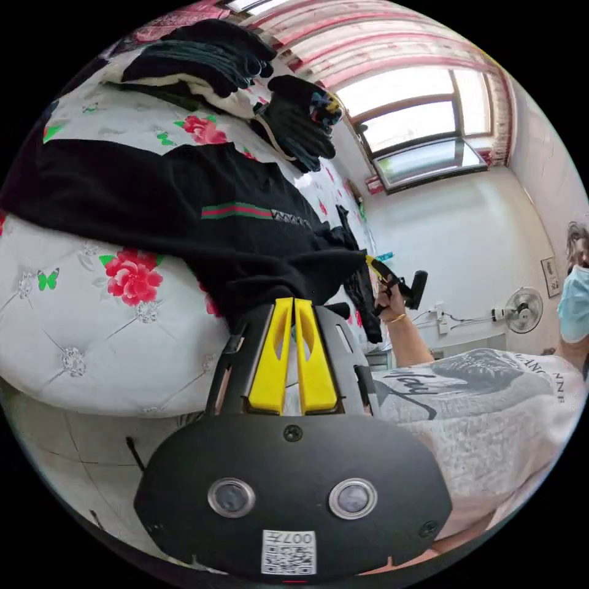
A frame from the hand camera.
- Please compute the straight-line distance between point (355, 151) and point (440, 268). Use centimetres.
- The distance is about 158.4 centimetres.
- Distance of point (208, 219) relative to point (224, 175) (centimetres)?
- Estimated: 11.7 centimetres.
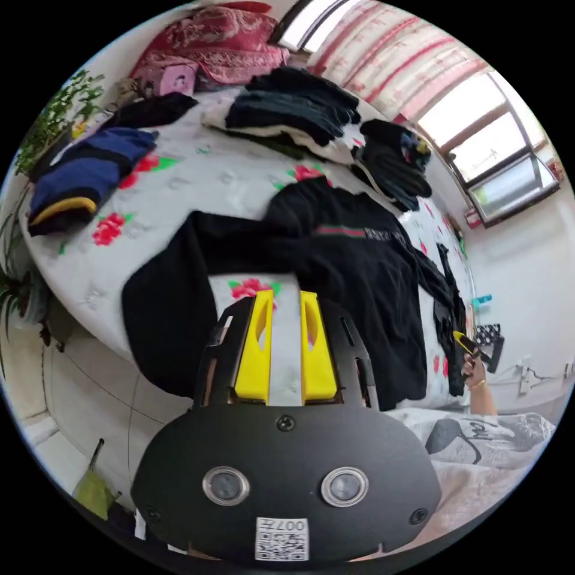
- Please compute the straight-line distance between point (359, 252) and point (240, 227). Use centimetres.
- The distance is about 28.5 centimetres.
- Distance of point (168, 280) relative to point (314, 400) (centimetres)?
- Estimated: 26.9 centimetres.
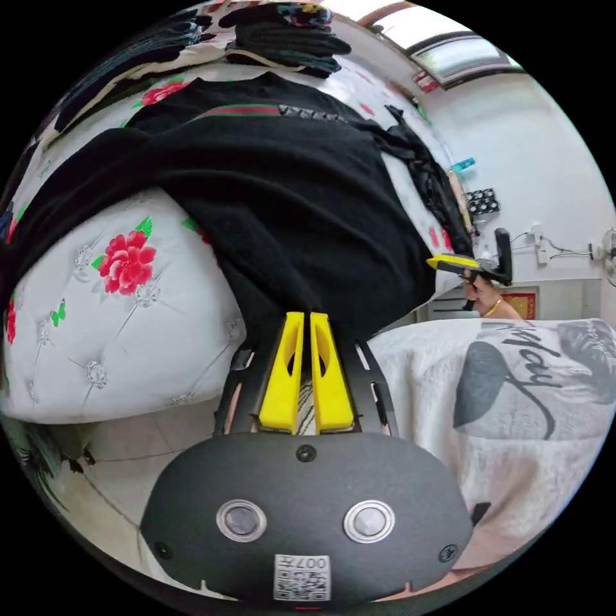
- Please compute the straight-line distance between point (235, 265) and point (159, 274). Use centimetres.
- The distance is about 9.0 centimetres.
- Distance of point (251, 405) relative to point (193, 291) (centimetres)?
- Estimated: 16.3 centimetres.
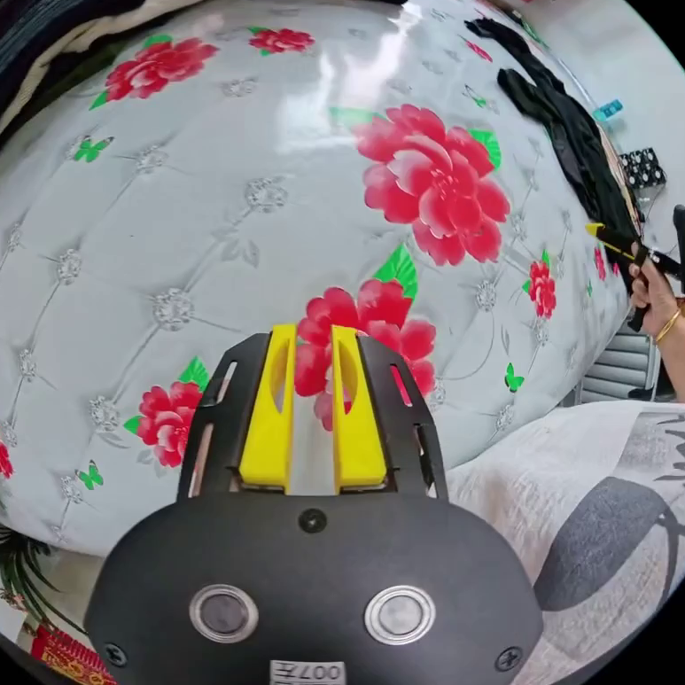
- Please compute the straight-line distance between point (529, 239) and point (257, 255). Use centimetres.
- The distance is about 31.5 centimetres.
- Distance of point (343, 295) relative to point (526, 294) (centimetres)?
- Estimated: 22.6 centimetres.
